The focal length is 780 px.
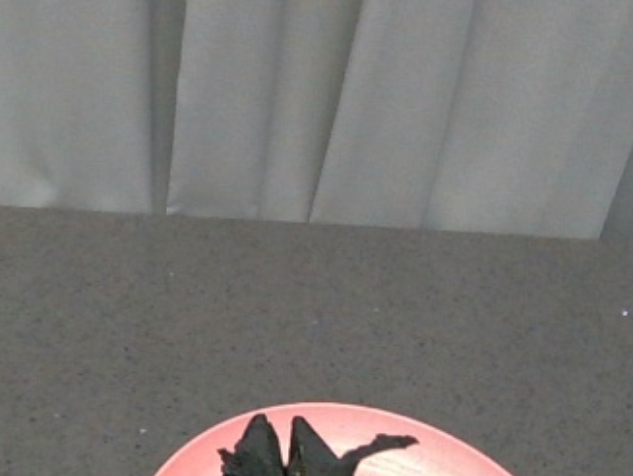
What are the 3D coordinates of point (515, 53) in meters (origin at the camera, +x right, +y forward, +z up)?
(0.152, 0.642, 0.142)

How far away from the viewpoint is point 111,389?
1.564ft

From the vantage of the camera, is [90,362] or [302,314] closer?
[90,362]

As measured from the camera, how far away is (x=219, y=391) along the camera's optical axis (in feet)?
1.61

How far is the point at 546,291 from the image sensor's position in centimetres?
65.9

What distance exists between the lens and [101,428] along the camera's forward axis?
447 millimetres

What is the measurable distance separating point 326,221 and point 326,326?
15.3 centimetres

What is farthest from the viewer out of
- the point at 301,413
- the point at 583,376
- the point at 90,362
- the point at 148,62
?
the point at 148,62

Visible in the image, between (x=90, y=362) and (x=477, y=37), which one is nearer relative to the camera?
(x=90, y=362)

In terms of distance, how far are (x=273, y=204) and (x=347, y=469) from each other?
24.05 inches

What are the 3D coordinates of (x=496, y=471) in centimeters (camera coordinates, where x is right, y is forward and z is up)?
(9.7, 43.1, -12.7)

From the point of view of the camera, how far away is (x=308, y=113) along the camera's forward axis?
2.147ft

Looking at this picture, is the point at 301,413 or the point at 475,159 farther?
the point at 475,159

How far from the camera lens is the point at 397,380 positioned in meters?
0.53

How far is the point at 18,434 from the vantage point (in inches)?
16.97

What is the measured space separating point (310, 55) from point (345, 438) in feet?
1.04

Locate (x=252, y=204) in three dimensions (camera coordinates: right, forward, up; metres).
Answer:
(-0.057, 0.689, 0.030)

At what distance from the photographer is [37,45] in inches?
23.23

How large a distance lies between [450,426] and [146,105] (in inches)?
13.46

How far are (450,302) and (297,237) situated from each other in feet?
0.46

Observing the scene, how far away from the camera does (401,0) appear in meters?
0.60

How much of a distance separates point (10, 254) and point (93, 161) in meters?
0.11

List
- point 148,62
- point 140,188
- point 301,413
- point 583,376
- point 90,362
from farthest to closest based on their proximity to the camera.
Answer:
point 140,188
point 148,62
point 583,376
point 90,362
point 301,413
